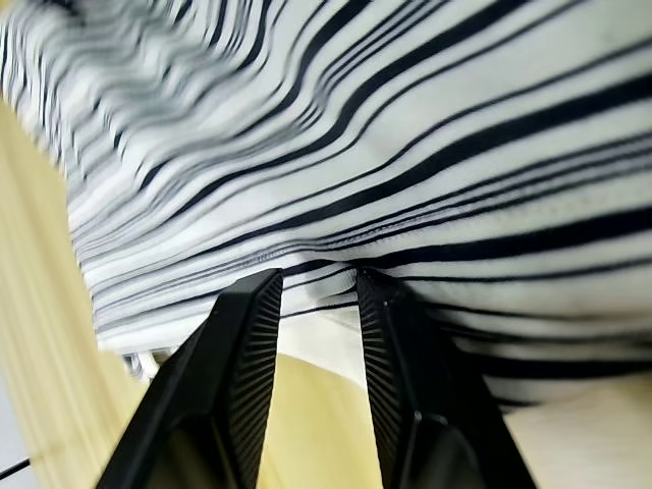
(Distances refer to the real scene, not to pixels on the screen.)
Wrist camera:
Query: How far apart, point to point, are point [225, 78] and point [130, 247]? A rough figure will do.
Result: 12 centimetres
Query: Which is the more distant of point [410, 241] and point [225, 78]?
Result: point [225, 78]
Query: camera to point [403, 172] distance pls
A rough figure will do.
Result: 8 centimetres
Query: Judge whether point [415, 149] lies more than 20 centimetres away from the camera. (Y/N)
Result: N
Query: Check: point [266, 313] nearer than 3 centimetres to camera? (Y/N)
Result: N
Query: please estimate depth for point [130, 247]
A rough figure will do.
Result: 18 centimetres
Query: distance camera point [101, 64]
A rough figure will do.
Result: 17 centimetres
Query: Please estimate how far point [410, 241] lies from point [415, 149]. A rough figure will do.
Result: 2 centimetres
